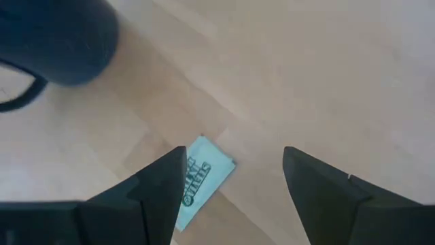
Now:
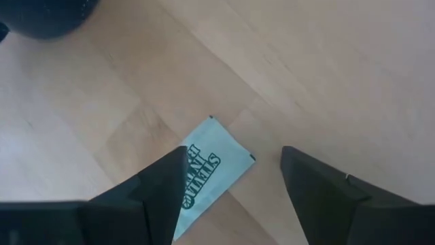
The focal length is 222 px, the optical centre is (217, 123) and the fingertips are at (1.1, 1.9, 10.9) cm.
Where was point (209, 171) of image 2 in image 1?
[203, 176]
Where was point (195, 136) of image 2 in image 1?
[191, 150]
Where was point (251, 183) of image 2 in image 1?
[234, 182]
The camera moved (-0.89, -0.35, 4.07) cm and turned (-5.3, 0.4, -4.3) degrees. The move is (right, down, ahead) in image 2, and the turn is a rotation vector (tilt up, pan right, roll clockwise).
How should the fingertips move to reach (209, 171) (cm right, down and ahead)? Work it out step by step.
In image 1: (203, 176)
Lens distortion: small
Without the rotation = (203, 176) rotated by (5.3, -0.4, 4.3) degrees = (199, 154)
Disparity in y = 154 - 171 = -17 px
Pixels from centre = 154 - 123 = 31 px
Depth = (focal length · move down - pixels from centre · move ahead) / disparity = (222 · (-0.35) - 31 · 4.07) / (-17) = (-77.7 - 126.17) / (-17) = -203.87 / (-17) = 12.0 cm
Right of the camera = (x - centre x) · depth / focal length = (209 - 217) · 12.0 / 222 = -0.4 cm
Down from the camera = (y - centre y) · depth / focal length = (171 - 123) · 12.0 / 222 = 2.6 cm
Offset = (right, down, depth) - fingertips = (-0.4, 2.6, 12.0) - (1.1, 1.9, 10.9) = (-1.5, 0.7, 1.1) cm
If I closed now, would that point be between the fingertips? maybe
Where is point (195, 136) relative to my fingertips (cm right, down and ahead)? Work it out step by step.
In image 1: (191, 150)
Lens distortion: small
Without the rotation = (191, 150) rotated by (5.3, -0.4, 4.3) degrees = (188, 127)
Disparity in y = 127 - 136 = -9 px, too small to triangulate
Estimated depth ≈ 11.9 cm
Right of the camera = (x - centre x) · depth / focal length = (195 - 217) · 11.9 / 222 = -1.2 cm
Down from the camera = (y - centre y) · depth / focal length = (136 - 123) · 11.9 / 222 = 0.7 cm
Offset = (right, down, depth) - fingertips = (-1.2, 0.7, 11.9) - (1.1, 1.9, 10.9) = (-2.3, -1.2, 1.0) cm
If I closed now, would that point be between the fingertips? maybe
